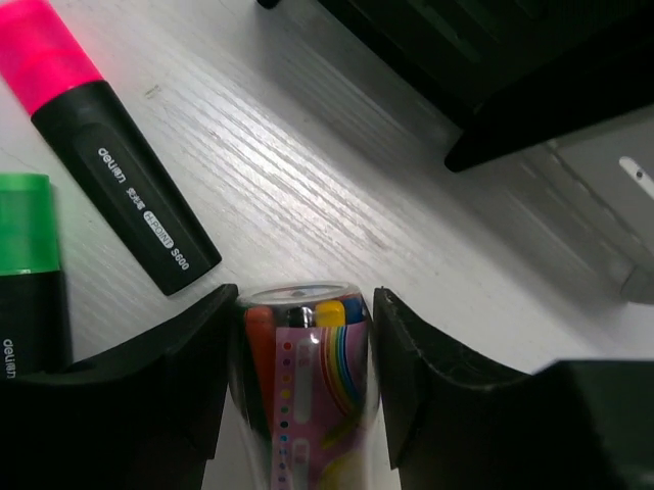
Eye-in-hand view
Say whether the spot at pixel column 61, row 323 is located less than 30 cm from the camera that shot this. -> Yes.
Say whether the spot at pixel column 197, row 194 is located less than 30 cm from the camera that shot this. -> Yes.
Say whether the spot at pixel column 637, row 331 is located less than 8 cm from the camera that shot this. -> No.
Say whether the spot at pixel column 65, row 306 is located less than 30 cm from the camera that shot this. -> Yes.
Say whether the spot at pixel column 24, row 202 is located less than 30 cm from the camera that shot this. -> Yes.
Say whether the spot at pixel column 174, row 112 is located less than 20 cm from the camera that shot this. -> Yes.
